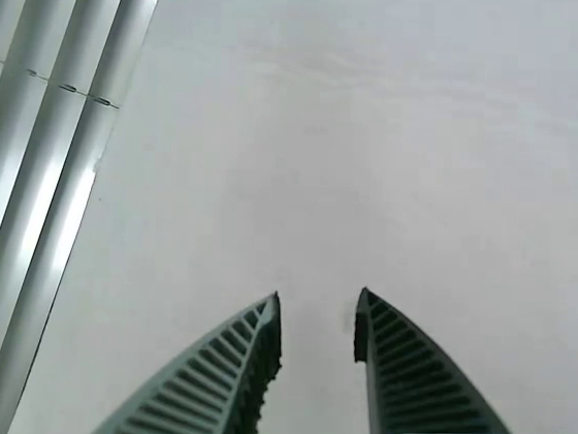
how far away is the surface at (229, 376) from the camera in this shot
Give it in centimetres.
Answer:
around 9.4 cm
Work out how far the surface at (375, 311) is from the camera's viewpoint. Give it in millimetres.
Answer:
around 116 mm
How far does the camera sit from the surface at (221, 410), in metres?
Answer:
around 0.087 m
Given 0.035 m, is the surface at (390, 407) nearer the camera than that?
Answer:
no
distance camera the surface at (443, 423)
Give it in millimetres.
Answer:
around 82 mm
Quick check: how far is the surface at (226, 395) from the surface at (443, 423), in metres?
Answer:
around 0.040 m
